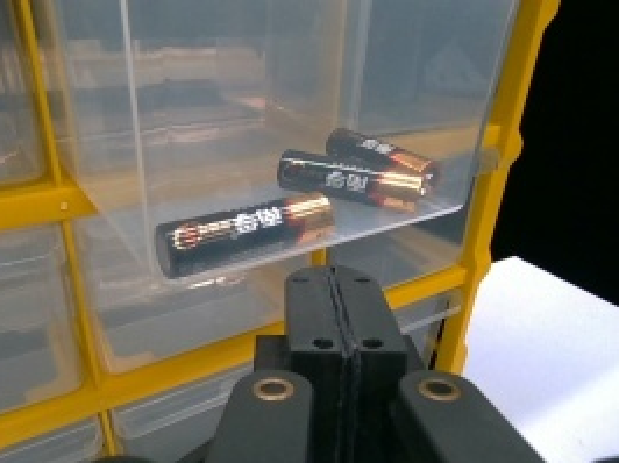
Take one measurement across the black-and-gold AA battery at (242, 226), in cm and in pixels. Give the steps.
Physical size ~ 1.3 cm
Opposite edges: (239, 209), (249, 257)
Size in pixels = sqrt((249 - 239)**2 + (257 - 209)**2) = 49 px
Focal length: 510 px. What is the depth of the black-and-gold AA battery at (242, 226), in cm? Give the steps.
Depth = focal length * physical size / size in pixels = 510 * 1.3 / 49 = 13.5 cm
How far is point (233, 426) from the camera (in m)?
0.067
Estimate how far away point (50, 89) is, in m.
0.164
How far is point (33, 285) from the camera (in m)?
0.195
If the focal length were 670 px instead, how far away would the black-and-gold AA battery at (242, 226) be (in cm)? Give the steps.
Depth = focal length * physical size / size in pixels = 670 * 1.3 / 49 = 17.8 cm
